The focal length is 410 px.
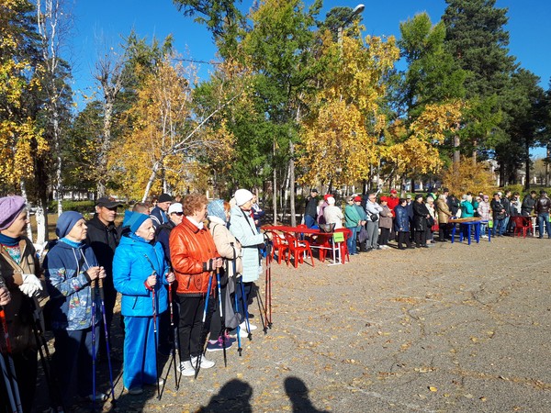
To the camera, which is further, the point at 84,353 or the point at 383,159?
the point at 383,159

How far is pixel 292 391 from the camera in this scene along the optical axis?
13.8 ft

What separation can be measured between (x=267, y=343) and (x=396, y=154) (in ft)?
62.0

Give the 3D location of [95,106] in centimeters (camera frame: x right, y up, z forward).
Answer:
(-886, 496, 2003)

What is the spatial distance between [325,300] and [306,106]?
14.9m

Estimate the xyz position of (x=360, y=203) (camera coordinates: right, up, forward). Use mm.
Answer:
(2916, 110, 13930)

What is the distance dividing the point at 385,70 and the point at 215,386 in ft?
69.2

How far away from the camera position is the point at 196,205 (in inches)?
179

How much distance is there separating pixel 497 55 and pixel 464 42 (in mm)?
3770

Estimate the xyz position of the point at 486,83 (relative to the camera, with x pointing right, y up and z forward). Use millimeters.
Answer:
(20109, 11697, 38719)

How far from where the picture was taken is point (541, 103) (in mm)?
42688

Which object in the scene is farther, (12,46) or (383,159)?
(383,159)

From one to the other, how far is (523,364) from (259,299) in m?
3.98

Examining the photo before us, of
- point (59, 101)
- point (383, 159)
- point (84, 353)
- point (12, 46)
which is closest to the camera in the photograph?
point (84, 353)

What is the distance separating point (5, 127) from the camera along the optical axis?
12.0 metres

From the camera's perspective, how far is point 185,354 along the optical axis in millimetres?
4578

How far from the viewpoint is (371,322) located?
6.28 m

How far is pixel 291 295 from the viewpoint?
8102 millimetres

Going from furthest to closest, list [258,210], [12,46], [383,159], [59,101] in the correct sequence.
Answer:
[383,159] → [59,101] → [12,46] → [258,210]

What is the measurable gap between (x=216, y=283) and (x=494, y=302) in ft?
17.2

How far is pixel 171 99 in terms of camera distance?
15.3 m

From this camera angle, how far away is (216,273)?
4.88 meters

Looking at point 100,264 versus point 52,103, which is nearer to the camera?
point 100,264
